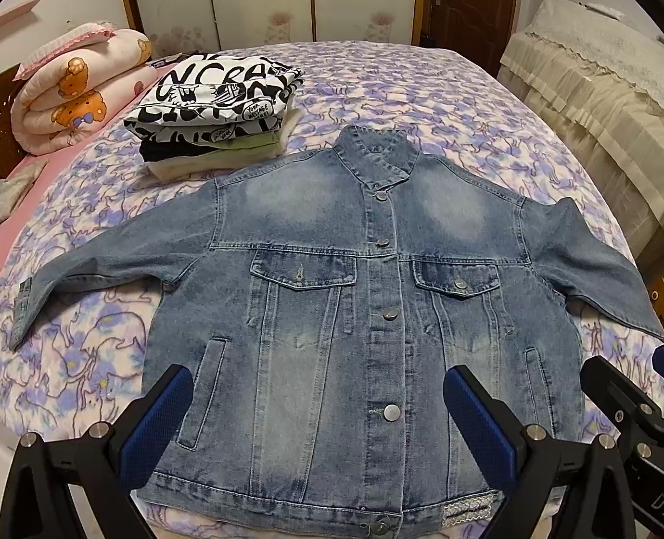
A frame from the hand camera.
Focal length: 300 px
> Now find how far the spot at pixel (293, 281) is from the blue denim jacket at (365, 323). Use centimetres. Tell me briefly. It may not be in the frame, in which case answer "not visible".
9.8 cm
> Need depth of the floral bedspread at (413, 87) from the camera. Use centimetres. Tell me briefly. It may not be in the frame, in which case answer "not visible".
Roughly 75.0 cm.
